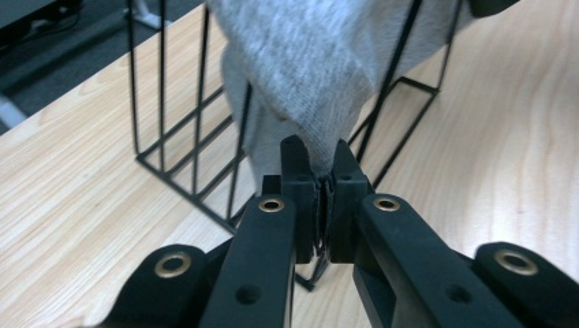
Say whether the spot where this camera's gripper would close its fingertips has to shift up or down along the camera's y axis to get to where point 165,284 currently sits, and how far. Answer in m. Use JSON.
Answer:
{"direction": "down", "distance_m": 0.021}

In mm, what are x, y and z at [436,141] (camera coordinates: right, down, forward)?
(112, -17, 225)

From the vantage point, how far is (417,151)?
221 millimetres

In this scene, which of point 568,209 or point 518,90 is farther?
point 518,90

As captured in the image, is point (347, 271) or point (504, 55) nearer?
point (347, 271)

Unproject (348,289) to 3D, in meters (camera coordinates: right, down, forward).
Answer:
(0.034, 0.071, 0.169)

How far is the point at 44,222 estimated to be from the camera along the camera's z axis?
200 mm

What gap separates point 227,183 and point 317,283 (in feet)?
0.30

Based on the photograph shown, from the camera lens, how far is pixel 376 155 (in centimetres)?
22.0

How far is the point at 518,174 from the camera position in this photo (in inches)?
8.07

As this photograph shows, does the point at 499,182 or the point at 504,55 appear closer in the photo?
the point at 499,182

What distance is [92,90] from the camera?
27.4 centimetres

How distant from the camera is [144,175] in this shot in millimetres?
218

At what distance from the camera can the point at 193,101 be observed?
0.857 feet

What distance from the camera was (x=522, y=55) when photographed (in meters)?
0.27

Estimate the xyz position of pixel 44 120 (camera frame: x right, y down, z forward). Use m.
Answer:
(-0.213, -0.038, 0.255)

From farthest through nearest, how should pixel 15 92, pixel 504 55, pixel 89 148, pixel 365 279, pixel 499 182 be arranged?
pixel 15 92 > pixel 504 55 > pixel 89 148 > pixel 499 182 > pixel 365 279

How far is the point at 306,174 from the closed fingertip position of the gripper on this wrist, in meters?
0.02

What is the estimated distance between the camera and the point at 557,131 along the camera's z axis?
223 mm

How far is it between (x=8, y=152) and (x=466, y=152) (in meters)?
0.36

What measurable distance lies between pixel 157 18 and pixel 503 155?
166.2cm

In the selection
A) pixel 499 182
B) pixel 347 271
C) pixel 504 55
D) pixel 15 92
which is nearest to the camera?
pixel 347 271

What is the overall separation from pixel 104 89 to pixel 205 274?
0.920ft

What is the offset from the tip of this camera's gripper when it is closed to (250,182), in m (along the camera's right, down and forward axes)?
(-0.037, 0.011, 0.098)

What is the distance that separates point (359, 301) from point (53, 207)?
8.42 inches

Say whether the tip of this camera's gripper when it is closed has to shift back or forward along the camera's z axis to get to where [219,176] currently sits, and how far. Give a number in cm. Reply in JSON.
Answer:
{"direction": "forward", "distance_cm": 10.3}

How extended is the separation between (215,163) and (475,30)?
0.29m
